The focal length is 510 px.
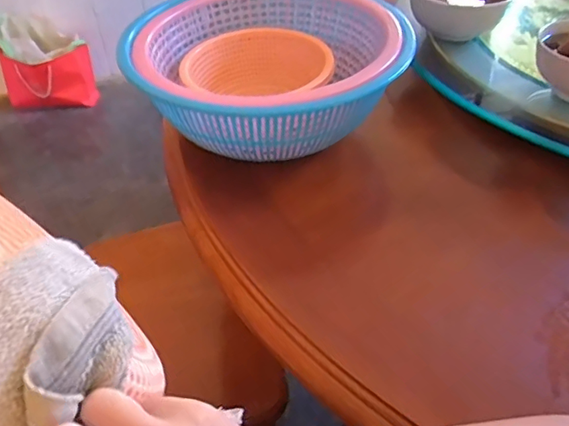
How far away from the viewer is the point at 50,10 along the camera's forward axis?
6.571 feet

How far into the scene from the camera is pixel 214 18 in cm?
63.8

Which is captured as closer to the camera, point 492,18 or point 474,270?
point 474,270

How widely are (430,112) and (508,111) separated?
10.4cm

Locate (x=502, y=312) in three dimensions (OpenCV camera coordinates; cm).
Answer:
(17.2, 7.8, 41.2)

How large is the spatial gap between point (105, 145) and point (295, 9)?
1.310m

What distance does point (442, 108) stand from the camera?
2.091 feet

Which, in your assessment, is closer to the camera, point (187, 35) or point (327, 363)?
point (327, 363)

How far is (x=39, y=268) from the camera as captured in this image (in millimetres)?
209

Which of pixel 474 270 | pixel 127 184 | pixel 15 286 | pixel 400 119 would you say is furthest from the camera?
pixel 127 184

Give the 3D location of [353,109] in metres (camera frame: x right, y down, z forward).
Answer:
(0.064, -0.098, 0.478)

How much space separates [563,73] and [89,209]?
1421 millimetres

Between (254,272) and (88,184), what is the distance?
1.581 meters

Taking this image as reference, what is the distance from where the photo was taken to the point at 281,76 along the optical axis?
2.029ft

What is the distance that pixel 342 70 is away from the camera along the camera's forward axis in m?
0.630

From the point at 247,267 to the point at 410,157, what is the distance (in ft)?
0.976

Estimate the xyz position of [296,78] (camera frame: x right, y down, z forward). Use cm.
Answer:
(1.4, -16.2, 60.8)

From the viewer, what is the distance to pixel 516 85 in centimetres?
62.6

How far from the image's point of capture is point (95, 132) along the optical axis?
209.5 cm

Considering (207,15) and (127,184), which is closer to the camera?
(207,15)

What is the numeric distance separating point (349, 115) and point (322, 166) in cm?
8.8

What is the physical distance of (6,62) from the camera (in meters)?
1.928

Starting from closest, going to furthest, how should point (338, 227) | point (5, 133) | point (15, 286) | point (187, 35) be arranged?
point (15, 286) → point (338, 227) → point (187, 35) → point (5, 133)
